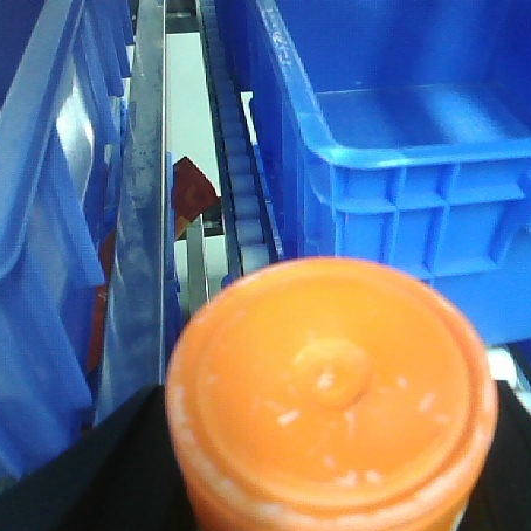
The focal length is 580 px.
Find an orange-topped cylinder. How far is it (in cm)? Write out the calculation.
Pixel: (330, 399)
Edges: (166, 409), (497, 409)
Size in pixels = 497 − 166 = 331 px
True size ≈ 4.8 cm
Depth = focal length × true size ÷ size in pixels = 580 × 4.8 ÷ 331 = 8.4 cm
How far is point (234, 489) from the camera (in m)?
0.076
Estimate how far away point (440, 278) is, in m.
0.333
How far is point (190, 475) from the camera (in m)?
0.080
